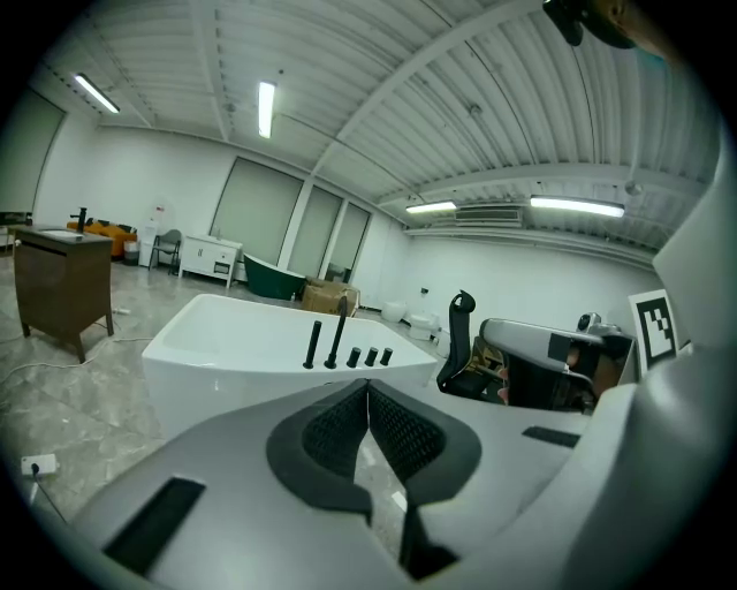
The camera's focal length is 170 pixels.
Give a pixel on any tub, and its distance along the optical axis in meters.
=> (229, 345), 0.98 m
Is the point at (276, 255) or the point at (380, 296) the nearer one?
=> point at (276, 255)
